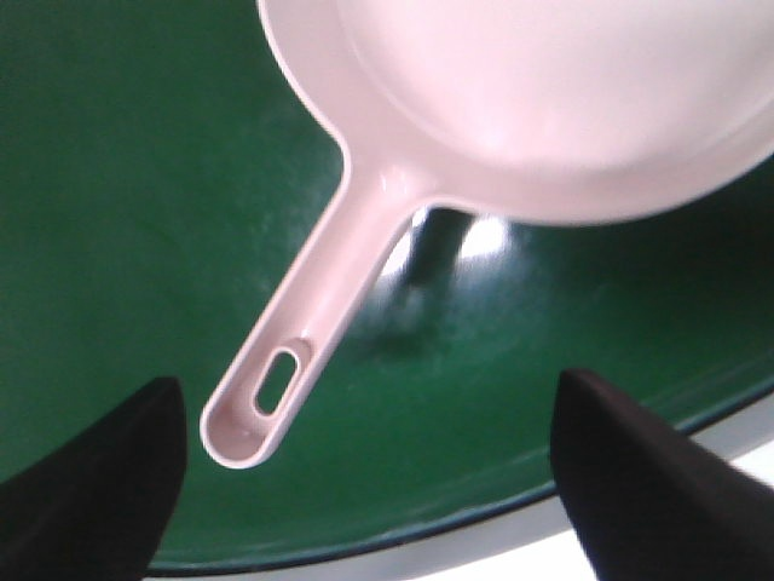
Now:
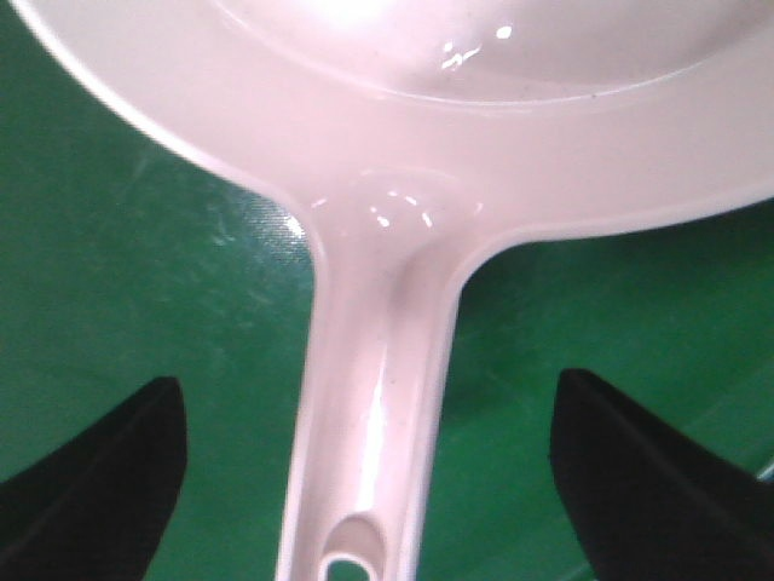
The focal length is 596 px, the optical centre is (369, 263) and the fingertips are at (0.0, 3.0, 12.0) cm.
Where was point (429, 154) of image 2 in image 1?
[427, 158]
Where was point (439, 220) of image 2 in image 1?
[410, 191]
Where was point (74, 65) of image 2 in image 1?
[267, 30]
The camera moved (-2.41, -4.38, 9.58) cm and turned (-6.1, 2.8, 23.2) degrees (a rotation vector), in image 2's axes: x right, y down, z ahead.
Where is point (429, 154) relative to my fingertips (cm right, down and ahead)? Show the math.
In image 1: (427, 158)
Lens distortion: small
Corrected for the turn = (427, 158) rotated by (6.1, -2.8, -23.2) degrees = (340, 84)
Parallax in x = 340 − 429 = -89 px
Pixels from centre = 340 − 369 = -29 px
Depth = (focal length × move right − pixels from centre × move ahead) / parallax = (596 × (-2.41) − (-29) × 9.58) / (-89) = (-1436.36 − (-277.82)) / (-89) = -1158.54 / (-89) = 13.0 cm
Right of the camera = (x − centre x) × depth / focal length = (429 − 369) × 13.0 / 596 = 1.3 cm
Down from the camera = (y − centre y) × depth / focal length = (154 − 263) × 13.0 / 596 = -2.4 cm
Offset = (right, down, depth) − fingertips = (1.3, -2.4, 13.0) − (0.0, 3.0, 12.0) = (1.3, -5.4, 1.0) cm
Between the fingers? no
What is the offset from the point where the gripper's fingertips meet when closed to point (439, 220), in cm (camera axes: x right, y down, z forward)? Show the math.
In image 1: (410, 191)
Lens distortion: small
Corrected for the turn = (410, 191) rotated by (6.1, -2.8, -23.2) degrees = (337, 123)
Parallax in x = 337 − 439 = -102 px
Pixels from centre = 337 − 369 = -32 px
Depth = (focal length × move right − pixels from centre × move ahead) / parallax = (596 × (-2.41) − (-32) × 9.58) / (-102) = (-1436.36 − (-306.56)) / (-102) = -1129.8 / (-102) = 11.1 cm
Right of the camera = (x − centre x) × depth / focal length = (439 − 369) × 11.1 / 596 = 1.3 cm
Down from the camera = (y − centre y) × depth / focal length = (220 − 263) × 11.1 / 596 = -0.8 cm
Offset = (right, down, depth) − fingertips = (1.3, -0.8, 11.1) − (0.0, 3.0, 12.0) = (1.3, -3.8, -0.9) cm
Between the fingers? no
